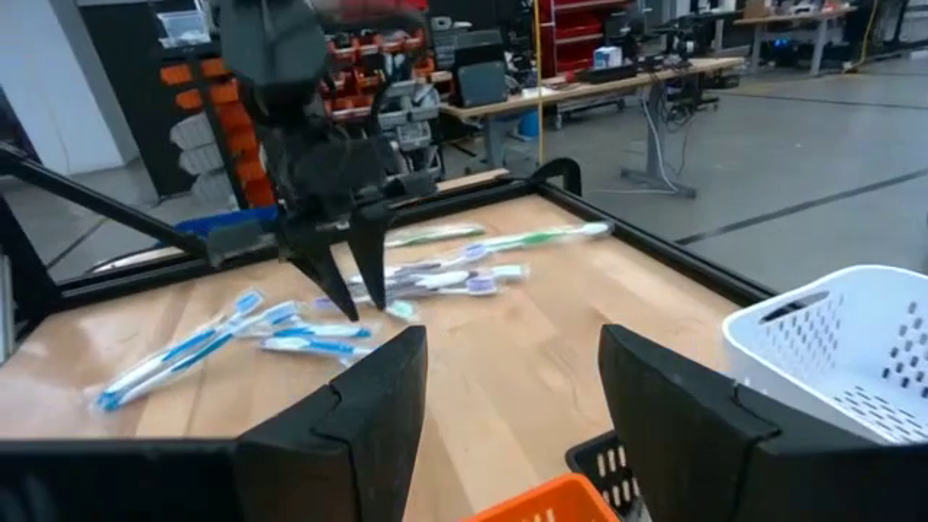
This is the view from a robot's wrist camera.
Prompt: Distance from the end of the fingers to the basket at x=827, y=345, please. [meters] Digits only.
Response: 0.320

